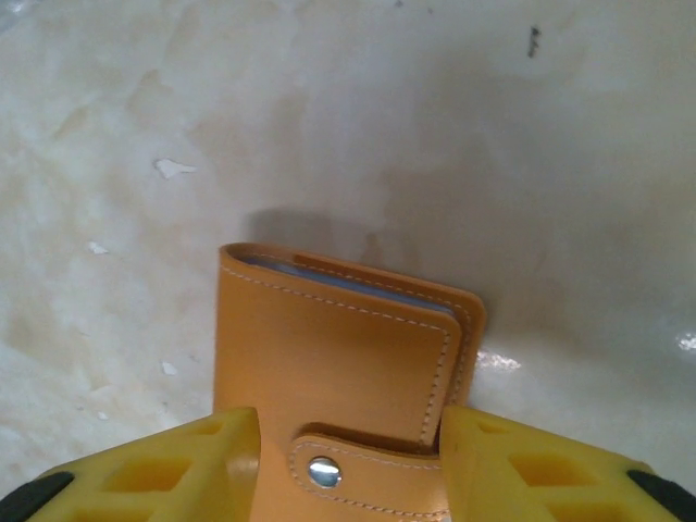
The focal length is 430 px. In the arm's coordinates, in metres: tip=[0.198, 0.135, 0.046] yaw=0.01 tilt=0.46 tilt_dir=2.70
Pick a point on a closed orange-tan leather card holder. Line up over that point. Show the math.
Closed orange-tan leather card holder: at (337, 348)
Spot straight below the gripper: (381, 384)
Offset right in the picture ≈ -0.012 m
Offset up in the picture ≈ 0.008 m
Picture right, in the arm's axes = (cos(yaw), sin(yaw)) = (cos(0.01), sin(0.01)) = (1.000, 0.010)
Picture up, in the arm's axes = (-sin(yaw), cos(yaw)) = (-0.010, 1.000)
Move = offset right × picture right + offset up × picture up = -0.012 × (1.000, 0.010) + 0.008 × (-0.010, 1.000) = (-0.012, 0.008) m
Target = tip + move = (0.198, 0.135) + (-0.012, 0.008) = (0.186, 0.143) m
Distance to move = √((-0.012)² + 0.008²) = 0.014 m
Lined up before moving (within 0.02 m)? 0.014 < 0.02, so yes
